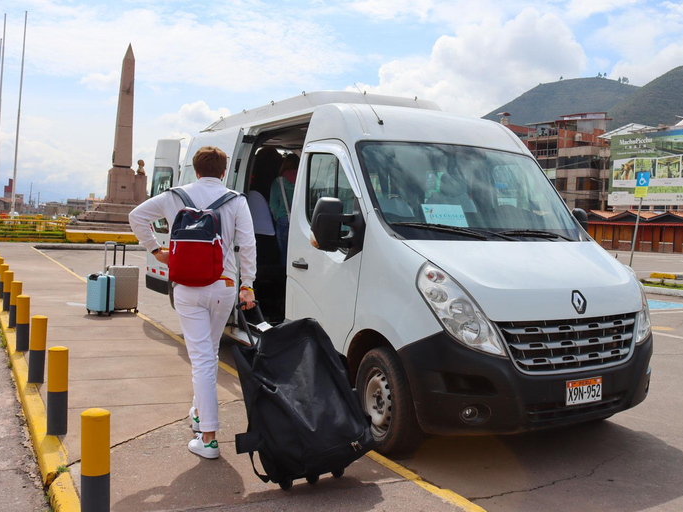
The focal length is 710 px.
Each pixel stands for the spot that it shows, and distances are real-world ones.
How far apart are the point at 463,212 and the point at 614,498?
2076mm

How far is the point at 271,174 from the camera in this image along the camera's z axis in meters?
7.97

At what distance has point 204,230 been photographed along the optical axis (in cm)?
424

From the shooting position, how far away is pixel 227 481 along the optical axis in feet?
13.3

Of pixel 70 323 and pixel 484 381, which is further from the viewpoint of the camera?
pixel 70 323

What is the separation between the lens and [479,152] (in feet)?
18.4

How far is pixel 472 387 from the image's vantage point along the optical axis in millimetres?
4062

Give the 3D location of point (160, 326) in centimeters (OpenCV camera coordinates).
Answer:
(-257, 100, 1009)

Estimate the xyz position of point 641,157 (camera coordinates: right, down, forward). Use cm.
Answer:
(2718, -892, 6414)

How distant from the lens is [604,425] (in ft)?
18.0

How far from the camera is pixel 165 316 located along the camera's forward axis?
11401mm

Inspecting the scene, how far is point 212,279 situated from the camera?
4.25 m

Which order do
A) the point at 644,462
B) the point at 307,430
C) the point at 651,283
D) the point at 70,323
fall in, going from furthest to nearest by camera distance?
the point at 651,283 > the point at 70,323 > the point at 644,462 > the point at 307,430

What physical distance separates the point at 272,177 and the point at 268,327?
165 inches

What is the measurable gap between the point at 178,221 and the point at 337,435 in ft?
5.29

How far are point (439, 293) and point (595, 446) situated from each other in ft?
6.09

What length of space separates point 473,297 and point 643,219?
206 feet

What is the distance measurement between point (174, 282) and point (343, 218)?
1.18 m

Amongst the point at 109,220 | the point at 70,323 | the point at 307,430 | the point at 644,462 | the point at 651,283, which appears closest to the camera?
the point at 307,430

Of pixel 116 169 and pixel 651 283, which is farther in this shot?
pixel 116 169

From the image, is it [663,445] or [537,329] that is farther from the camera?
[663,445]

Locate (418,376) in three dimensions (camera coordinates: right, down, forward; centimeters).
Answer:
(45, 70, 411)

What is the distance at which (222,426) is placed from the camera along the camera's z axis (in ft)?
16.8
